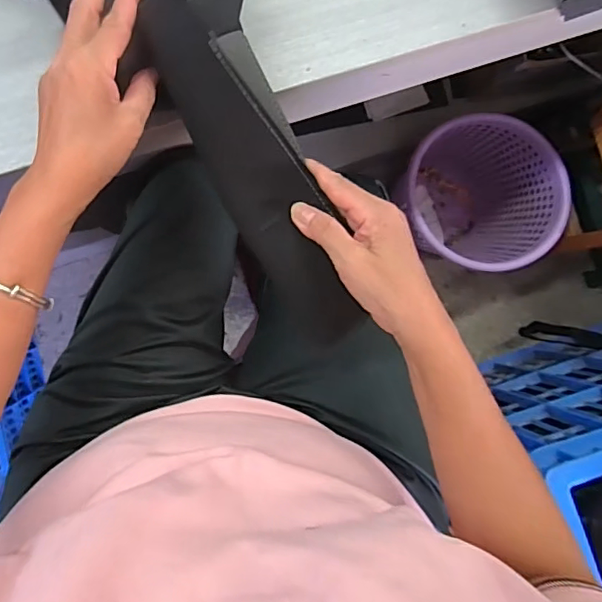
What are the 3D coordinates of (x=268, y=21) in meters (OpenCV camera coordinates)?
(-0.029, -0.252, 0.444)

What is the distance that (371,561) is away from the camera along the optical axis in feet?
1.023

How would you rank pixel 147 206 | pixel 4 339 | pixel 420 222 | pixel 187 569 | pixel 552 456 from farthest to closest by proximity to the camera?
pixel 420 222, pixel 552 456, pixel 147 206, pixel 4 339, pixel 187 569

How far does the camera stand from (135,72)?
1.146ft

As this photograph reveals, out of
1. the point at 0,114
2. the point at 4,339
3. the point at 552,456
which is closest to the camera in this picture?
the point at 4,339

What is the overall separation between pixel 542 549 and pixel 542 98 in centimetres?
83.7

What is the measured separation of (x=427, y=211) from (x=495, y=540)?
2.867 ft

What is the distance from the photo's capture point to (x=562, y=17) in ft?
1.642

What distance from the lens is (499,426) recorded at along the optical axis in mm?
416

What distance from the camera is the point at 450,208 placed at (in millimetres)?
1237

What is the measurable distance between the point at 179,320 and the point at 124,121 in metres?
0.216

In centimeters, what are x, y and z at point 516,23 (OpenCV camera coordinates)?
(19.9, -26.2, 49.2)

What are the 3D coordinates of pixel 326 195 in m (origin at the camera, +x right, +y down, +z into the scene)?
(0.017, -0.082, 0.401)

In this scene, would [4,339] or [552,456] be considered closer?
[4,339]

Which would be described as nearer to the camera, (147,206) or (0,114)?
(0,114)

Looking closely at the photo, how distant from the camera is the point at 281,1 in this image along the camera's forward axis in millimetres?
446

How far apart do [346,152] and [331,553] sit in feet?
2.678

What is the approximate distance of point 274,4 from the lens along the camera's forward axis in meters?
0.445

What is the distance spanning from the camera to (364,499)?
413mm

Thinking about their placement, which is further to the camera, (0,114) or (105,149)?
(0,114)

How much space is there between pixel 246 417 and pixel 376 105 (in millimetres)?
715

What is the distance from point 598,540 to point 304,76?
23.50 inches

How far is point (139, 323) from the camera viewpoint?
488 mm
